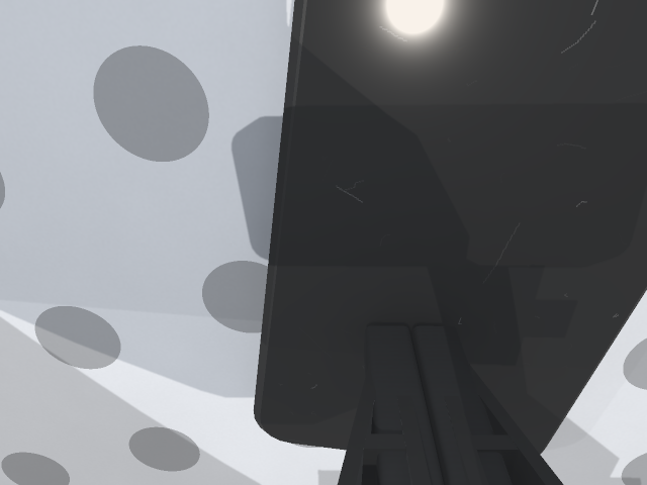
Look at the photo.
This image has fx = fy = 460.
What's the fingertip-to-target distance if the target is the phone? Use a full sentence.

The gap between the jaw tips and the phone is about 3.3 centimetres.

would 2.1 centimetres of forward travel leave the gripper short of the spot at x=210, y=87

no

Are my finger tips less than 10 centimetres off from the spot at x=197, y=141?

yes

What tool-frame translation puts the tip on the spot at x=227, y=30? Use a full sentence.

The move that takes the tool tip to the spot at x=227, y=30, in its own frame, is 3.5 centimetres left, 6.0 centimetres up and 1.1 centimetres forward.

